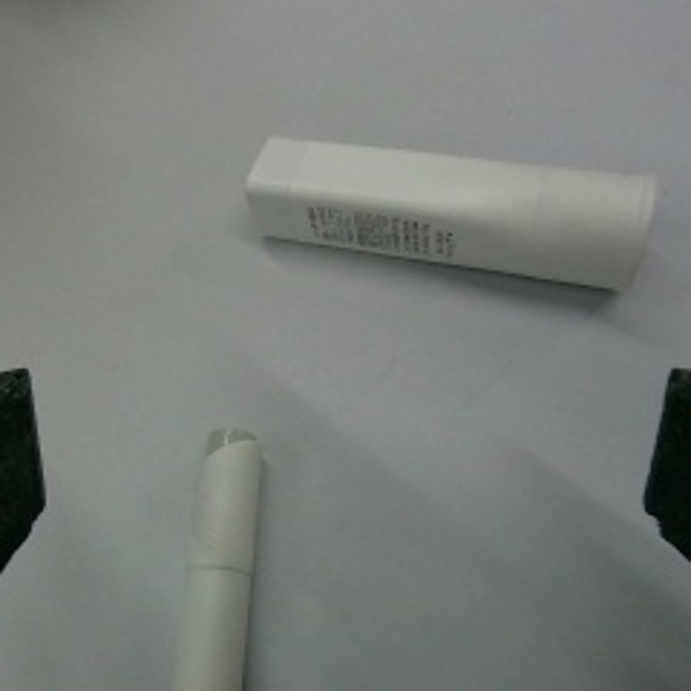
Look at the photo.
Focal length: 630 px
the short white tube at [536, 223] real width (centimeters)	2
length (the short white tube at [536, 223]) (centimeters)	9
